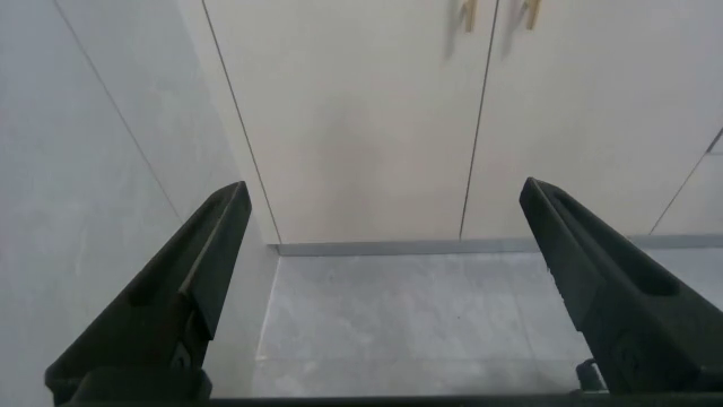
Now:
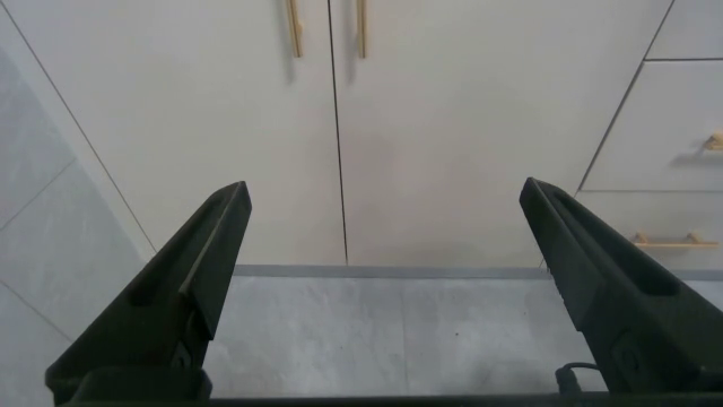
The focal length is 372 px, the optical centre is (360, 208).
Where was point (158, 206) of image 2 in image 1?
[291, 187]
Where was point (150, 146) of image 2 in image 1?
[300, 127]
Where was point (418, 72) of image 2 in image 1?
[570, 41]
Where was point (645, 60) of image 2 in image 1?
out of view
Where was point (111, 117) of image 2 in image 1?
[270, 100]
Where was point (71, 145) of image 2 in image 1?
[226, 130]
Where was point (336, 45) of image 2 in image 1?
[500, 19]
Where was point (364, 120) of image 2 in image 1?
[509, 90]
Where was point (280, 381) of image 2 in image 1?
[408, 349]
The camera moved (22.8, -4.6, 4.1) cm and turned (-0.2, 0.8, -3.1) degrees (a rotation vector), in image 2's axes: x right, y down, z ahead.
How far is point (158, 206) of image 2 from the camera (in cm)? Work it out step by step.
Match in image 1: (291, 187)
Lens distortion: small
Without the rotation = (291, 187) rotated by (0.2, -0.8, 3.1) degrees = (287, 182)
Shift in x = 287 - 158 = 129 px
Pixels from centre = 287 - 360 = -73 px
Depth = (focal length * move right - pixels from centre * move ahead) / shift = (372 * 22.8 - (-73) * 4.1) / 129 = (8481.6 - (-299.3)) / 129 = 8780.9 / 129 = 68.1 cm
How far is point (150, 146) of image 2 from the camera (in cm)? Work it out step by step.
Match in image 1: (300, 127)
Lens distortion: small
Without the rotation = (300, 127) rotated by (0.2, -0.8, 3.1) degrees = (299, 122)
Shift in x = 299 - 150 = 149 px
Pixels from centre = 299 - 360 = -61 px
Depth = (focal length * move right - pixels from centre * move ahead) / shift = (372 * 22.8 - (-61) * 4.1) / 149 = (8481.6 - (-250.1)) / 149 = 8731.7 / 149 = 58.6 cm
